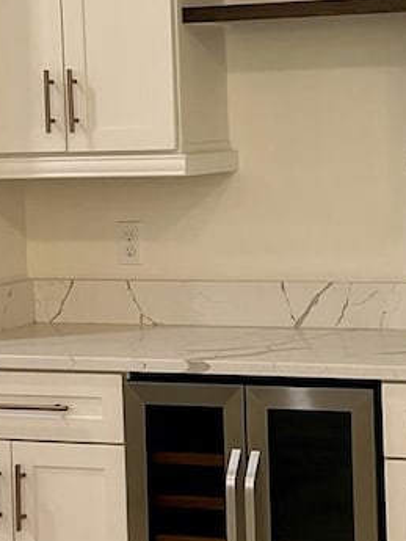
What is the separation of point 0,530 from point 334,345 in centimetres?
88

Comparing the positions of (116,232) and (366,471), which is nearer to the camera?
(366,471)

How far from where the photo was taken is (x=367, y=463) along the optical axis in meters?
3.59

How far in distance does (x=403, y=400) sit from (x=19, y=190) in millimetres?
1424

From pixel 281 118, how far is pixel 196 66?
0.89 feet

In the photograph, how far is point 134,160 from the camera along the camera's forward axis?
4.05 metres

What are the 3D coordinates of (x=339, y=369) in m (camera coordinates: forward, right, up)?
(3.60, 0.29, -0.21)

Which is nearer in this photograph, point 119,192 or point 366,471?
point 366,471

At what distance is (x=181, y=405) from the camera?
148 inches

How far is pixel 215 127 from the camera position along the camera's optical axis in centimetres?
420

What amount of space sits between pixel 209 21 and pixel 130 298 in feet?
2.65

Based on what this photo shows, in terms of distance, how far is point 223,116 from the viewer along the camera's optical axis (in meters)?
4.25

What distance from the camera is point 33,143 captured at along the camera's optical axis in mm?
4147

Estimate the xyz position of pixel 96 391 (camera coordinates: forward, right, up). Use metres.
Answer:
(3.85, -0.24, -0.27)

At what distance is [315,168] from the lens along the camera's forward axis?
420 centimetres

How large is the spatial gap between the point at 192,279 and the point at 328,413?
0.85 m

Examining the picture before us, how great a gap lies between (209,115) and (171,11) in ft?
1.03

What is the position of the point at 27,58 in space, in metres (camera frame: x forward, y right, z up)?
(4.14, -0.43, 0.52)

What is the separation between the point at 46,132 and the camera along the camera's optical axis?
13.6ft

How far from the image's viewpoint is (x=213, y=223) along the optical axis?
4.33m
